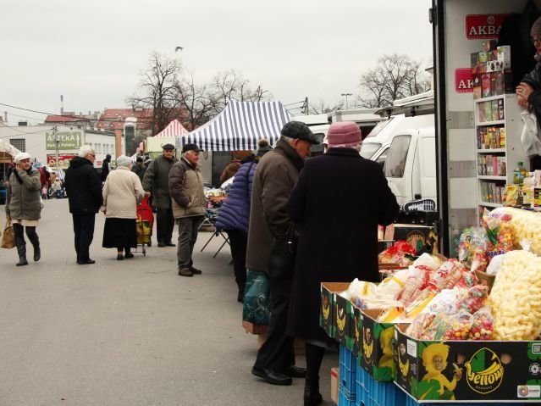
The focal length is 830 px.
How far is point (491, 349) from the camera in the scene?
3.66 meters

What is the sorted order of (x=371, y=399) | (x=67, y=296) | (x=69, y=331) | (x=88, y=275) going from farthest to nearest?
(x=88, y=275)
(x=67, y=296)
(x=69, y=331)
(x=371, y=399)

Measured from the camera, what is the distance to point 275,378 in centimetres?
664

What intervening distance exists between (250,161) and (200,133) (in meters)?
9.31

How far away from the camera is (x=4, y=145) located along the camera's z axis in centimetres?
3416

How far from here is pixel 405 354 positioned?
12.2 feet

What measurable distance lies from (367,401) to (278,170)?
101 inches

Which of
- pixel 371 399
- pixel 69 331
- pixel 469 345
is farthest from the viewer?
pixel 69 331

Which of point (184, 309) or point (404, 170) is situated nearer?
point (184, 309)

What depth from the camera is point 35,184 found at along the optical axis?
14.1 meters

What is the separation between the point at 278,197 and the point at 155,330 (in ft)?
9.94

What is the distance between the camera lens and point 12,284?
12.3m

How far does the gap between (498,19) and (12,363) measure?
210 inches

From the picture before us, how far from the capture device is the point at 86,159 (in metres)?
14.3

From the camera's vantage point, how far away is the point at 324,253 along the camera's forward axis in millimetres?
5584

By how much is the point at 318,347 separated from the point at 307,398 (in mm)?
433

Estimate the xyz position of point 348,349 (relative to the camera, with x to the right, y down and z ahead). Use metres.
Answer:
(0.44, 0.84, 4.71)

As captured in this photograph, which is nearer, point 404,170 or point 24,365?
point 24,365

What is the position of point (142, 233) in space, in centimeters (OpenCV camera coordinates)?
(-244, 58, 1584)

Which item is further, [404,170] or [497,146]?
[404,170]

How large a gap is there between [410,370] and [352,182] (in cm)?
211

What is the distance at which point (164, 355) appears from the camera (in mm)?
7690

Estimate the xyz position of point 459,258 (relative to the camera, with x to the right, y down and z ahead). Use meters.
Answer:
(1.30, 0.38, 5.67)
